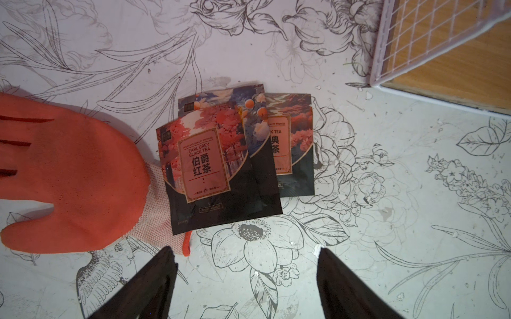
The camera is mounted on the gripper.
How far do I shift left or right to line up with the orange glove at 70,163? left by 14.9 cm
How far ahead along the tool axis is the orange glove at 70,163 from the TCP? approx. 7.0 cm
Homework: given the wrist camera view, must the robot's hand move up or down to point directly at the orange glove at 70,163? up
